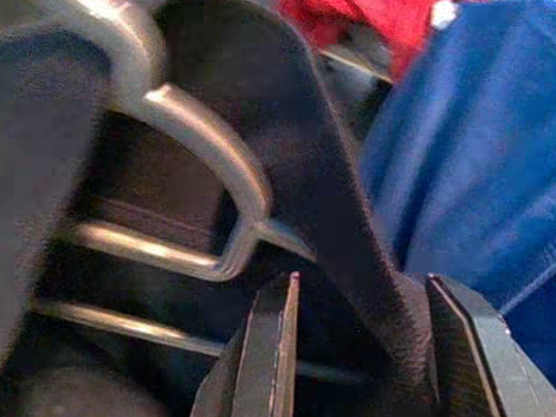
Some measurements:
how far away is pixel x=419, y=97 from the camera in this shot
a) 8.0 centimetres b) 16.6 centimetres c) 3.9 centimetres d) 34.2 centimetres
d) 34.2 centimetres
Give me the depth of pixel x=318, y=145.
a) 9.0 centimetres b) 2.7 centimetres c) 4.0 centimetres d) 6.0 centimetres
a) 9.0 centimetres
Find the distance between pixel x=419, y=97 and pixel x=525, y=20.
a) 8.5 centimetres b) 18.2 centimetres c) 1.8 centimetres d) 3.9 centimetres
a) 8.5 centimetres
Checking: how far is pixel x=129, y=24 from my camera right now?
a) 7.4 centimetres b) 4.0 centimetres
a) 7.4 centimetres
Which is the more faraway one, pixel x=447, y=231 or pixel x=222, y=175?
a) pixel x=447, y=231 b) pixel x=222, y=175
a) pixel x=447, y=231
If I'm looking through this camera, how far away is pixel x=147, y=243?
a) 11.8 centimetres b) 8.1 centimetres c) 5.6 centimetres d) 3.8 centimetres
a) 11.8 centimetres
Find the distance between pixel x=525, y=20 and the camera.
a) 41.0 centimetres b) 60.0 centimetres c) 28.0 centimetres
c) 28.0 centimetres
